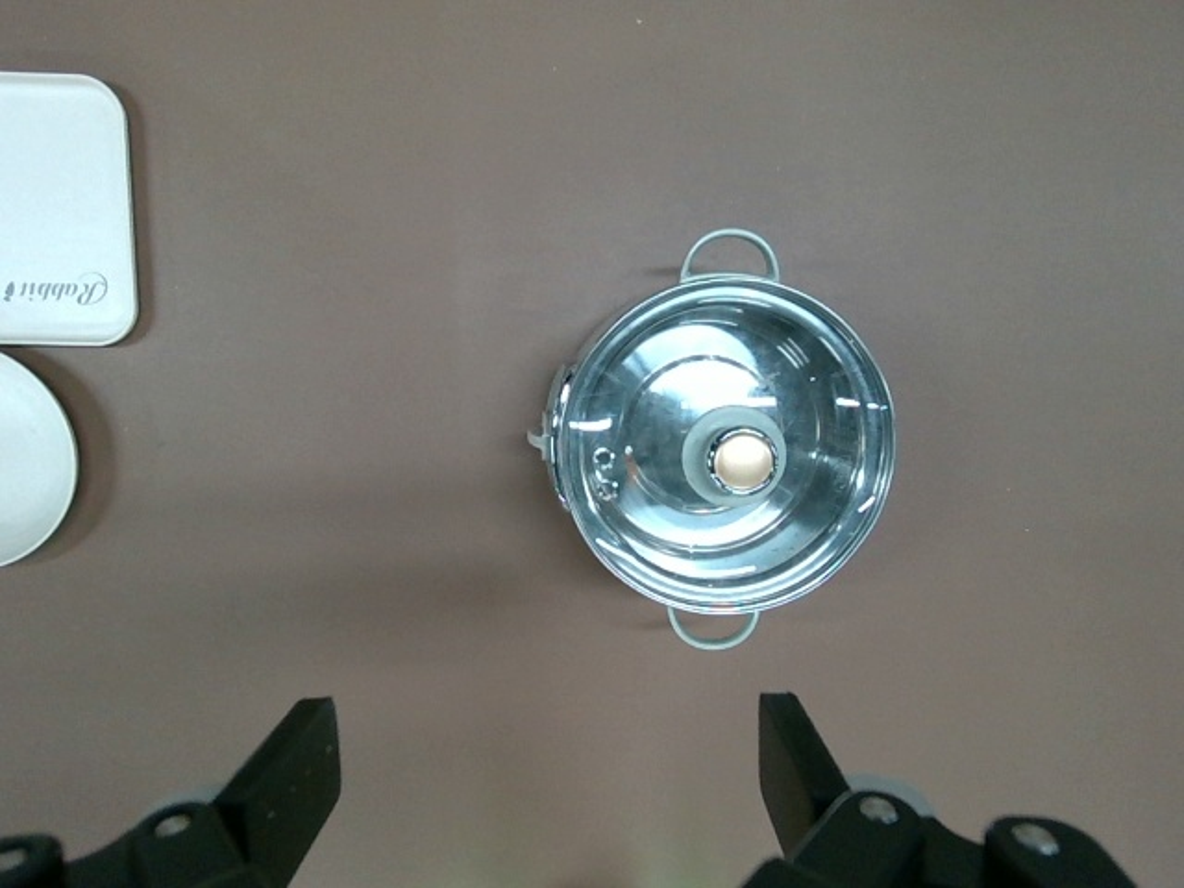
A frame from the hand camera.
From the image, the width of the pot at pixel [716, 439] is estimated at 248 mm.
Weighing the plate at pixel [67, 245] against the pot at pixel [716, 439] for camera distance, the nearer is the pot.
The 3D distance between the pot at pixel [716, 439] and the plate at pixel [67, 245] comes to 569 mm.
